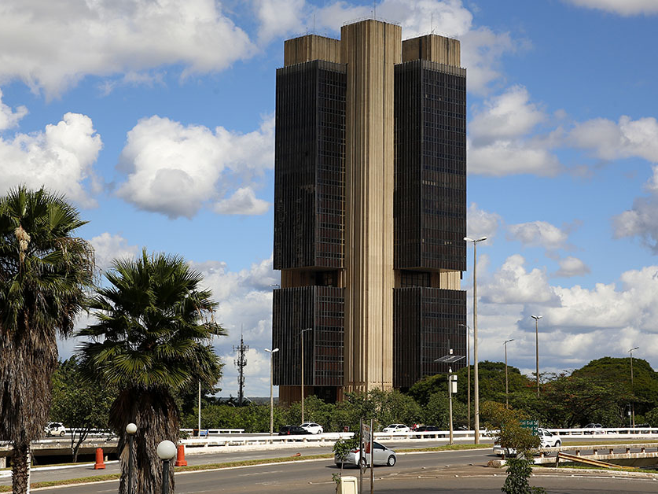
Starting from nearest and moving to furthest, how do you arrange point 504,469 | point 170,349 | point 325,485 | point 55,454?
point 170,349, point 325,485, point 504,469, point 55,454

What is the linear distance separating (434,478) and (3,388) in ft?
82.3

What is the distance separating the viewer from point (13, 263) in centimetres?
2637

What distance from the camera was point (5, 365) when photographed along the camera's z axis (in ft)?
84.3

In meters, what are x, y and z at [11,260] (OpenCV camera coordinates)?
(-8.80, 0.38, 26.37)

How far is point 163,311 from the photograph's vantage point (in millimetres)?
26139

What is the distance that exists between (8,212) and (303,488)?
20249 mm

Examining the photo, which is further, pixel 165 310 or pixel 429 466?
pixel 429 466

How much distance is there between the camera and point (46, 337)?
26.5 metres

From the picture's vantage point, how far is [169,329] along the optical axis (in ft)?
85.0

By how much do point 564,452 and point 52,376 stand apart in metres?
41.6

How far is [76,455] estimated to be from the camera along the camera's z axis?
63.9 m

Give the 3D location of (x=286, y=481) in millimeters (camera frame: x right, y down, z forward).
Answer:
(-1947, 10746, 43731)

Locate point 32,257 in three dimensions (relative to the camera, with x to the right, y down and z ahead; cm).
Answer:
(-818, 29, 2629)

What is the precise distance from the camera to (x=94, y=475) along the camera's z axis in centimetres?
4712

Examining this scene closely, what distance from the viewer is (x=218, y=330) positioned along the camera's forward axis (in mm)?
26576

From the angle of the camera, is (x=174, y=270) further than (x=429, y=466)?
No

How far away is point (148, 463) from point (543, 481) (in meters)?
25.8

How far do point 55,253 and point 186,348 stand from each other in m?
4.61

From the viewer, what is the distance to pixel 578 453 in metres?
61.3

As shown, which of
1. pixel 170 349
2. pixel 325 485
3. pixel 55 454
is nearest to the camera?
pixel 170 349

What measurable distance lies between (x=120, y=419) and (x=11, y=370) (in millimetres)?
3237

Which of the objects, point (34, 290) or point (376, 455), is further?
point (376, 455)
